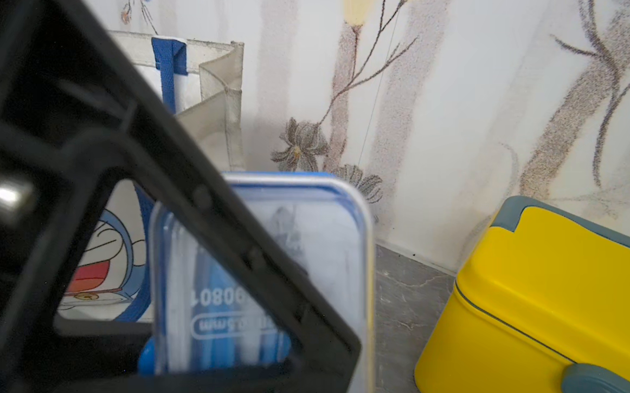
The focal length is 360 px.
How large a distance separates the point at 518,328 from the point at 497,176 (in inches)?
9.63

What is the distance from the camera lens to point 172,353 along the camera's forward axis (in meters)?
0.064

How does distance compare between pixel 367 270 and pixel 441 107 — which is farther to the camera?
pixel 441 107

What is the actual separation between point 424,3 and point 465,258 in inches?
11.84

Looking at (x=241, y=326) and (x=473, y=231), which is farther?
(x=473, y=231)

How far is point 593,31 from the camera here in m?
0.412

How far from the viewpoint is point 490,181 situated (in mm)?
487

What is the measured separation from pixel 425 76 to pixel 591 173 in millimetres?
200

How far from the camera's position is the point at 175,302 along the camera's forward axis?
65 millimetres

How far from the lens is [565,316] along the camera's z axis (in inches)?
10.48

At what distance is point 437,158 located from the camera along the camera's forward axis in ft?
1.644

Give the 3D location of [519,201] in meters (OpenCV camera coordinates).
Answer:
(0.184, 0.007, 0.376)

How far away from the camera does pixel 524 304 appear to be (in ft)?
0.900

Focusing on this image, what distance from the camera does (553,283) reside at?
0.295m

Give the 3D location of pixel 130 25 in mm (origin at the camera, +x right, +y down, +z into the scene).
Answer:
(-325, -278, 619)

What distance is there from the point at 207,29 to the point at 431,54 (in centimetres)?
32.8

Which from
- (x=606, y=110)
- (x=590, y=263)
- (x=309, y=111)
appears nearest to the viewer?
(x=590, y=263)

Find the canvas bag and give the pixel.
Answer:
[213, 79]
